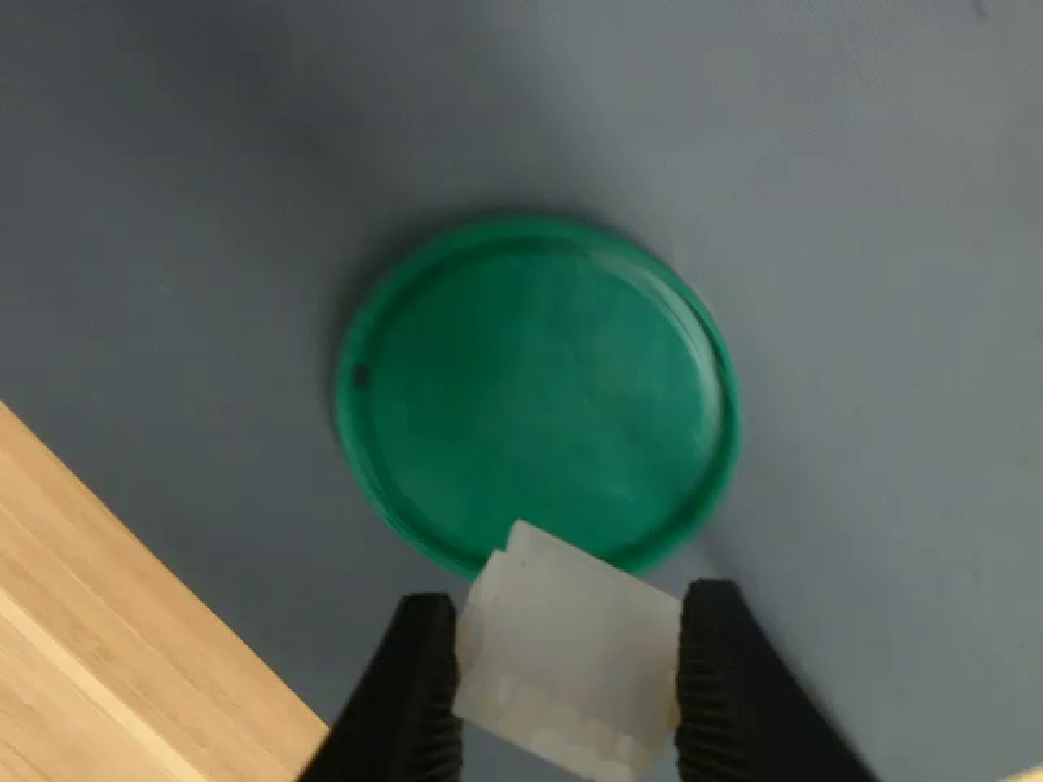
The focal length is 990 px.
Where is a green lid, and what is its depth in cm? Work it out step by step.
Location: (533, 373)
Edge pixels: (336, 400), (735, 388)
Size in the image = sqrt((735 - 336)^2 + (400 - 388)^2) = 399 px
Physical size ≈ 8.9 cm
Depth = focal length * physical size / size in the image = 990 * 8.9 / 399 = 22.1 cm
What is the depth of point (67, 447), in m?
0.235
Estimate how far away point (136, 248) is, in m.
0.213
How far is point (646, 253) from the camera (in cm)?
20.7
